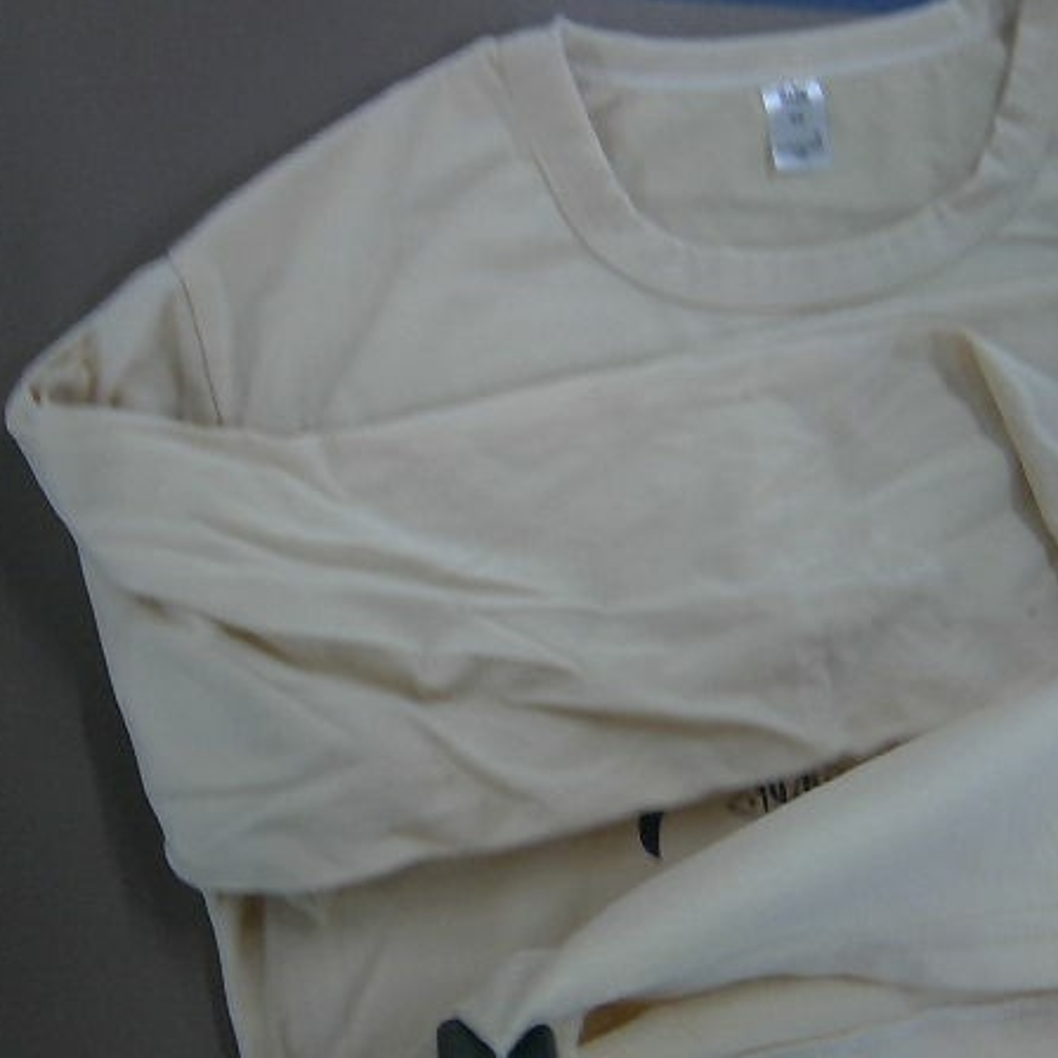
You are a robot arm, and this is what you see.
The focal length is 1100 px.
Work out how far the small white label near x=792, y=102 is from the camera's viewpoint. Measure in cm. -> roughly 35.4 centimeters
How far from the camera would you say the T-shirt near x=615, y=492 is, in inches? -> roughly 12.4 inches
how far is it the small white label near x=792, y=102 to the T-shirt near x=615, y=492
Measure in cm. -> roughly 14.7 centimeters
